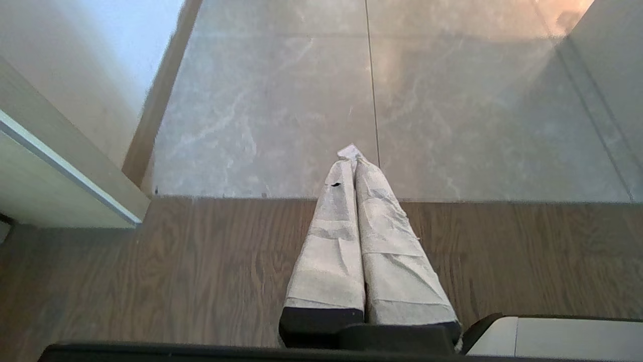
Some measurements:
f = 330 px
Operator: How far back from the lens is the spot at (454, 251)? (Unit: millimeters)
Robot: 726 millimetres
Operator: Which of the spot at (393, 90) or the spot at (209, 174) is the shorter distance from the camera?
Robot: the spot at (209, 174)
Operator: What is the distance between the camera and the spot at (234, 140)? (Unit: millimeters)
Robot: 876 millimetres
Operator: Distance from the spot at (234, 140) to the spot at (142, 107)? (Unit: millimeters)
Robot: 237 millimetres
